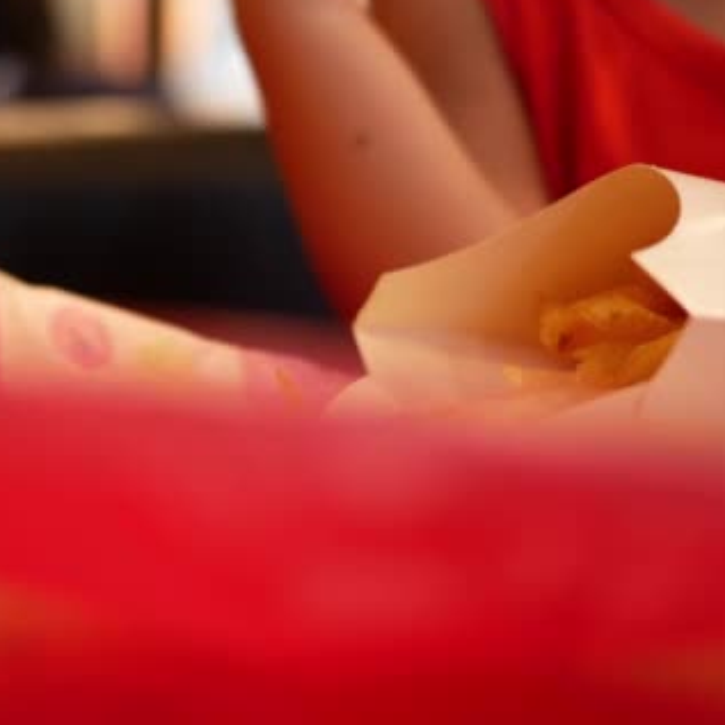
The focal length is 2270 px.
Taking its longest dimension, the folded cardboard flap at (508,296) measures about 91 mm.
From where the picture was taken, the folded cardboard flap at (508,296) is about 577 mm away.
The depth at the golden fried food at (614,335) is 545 mm.
